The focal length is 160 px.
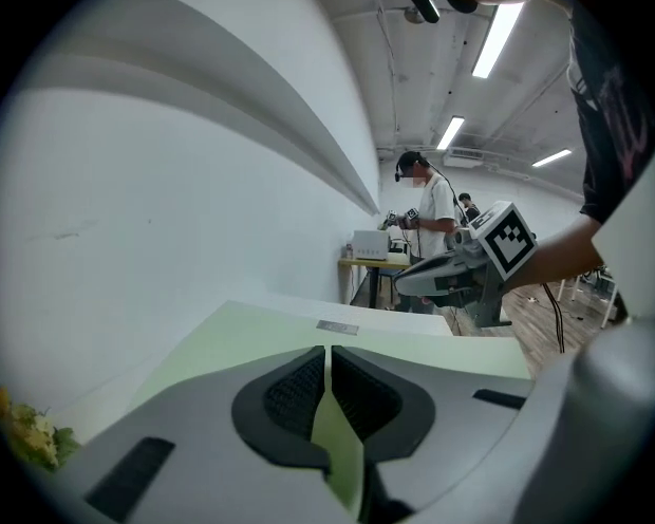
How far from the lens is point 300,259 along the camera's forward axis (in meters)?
0.830

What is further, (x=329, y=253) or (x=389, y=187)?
(x=389, y=187)

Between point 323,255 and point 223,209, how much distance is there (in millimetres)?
772

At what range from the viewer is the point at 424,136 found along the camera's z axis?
310.3 cm

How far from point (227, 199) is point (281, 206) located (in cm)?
26.5

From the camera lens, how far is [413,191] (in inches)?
156.36

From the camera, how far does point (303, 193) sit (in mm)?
808

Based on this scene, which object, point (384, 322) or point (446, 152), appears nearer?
point (384, 322)

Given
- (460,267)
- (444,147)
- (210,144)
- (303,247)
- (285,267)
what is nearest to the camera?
(460,267)

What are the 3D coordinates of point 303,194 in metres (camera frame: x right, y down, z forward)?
(-0.127, -0.357, 0.808)

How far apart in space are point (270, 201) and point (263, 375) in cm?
63.3

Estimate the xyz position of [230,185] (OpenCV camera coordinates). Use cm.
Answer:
(-29.2, -23.2, 41.5)

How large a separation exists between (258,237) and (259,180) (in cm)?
20.9

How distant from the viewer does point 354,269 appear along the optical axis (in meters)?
2.138

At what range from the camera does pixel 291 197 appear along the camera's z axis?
70.7cm

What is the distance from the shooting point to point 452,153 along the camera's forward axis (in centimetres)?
332.4

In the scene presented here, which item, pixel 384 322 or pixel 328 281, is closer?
pixel 384 322

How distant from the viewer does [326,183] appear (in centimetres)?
108.9

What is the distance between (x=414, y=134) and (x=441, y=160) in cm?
150.7

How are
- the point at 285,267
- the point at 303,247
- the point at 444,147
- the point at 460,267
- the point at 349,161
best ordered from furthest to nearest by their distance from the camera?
the point at 444,147 → the point at 349,161 → the point at 303,247 → the point at 285,267 → the point at 460,267

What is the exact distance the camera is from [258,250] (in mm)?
552

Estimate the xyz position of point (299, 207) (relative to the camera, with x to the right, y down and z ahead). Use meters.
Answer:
(-0.142, -0.277, 0.782)

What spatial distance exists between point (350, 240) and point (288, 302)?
1.397 m
